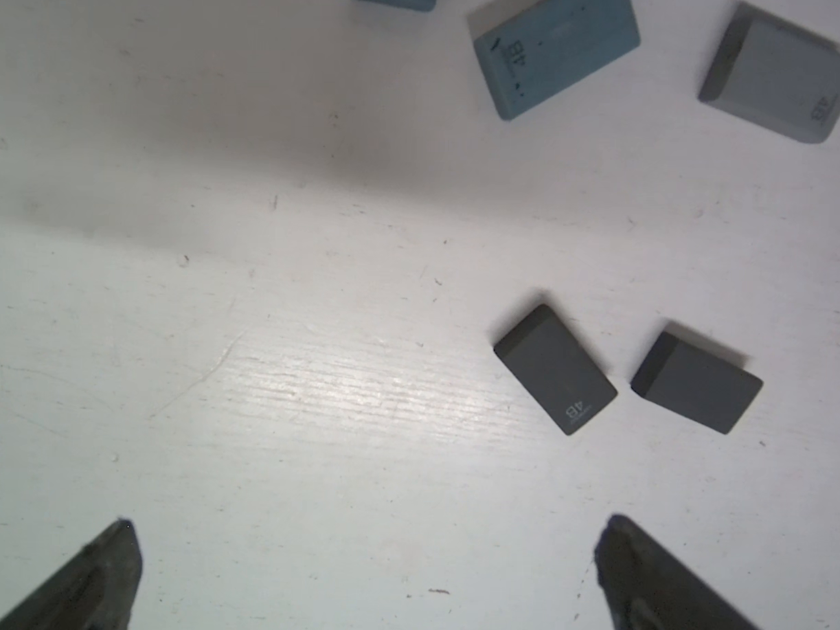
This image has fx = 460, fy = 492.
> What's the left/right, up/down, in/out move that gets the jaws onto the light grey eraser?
right 12.9 cm, up 7.7 cm and forward 9.6 cm
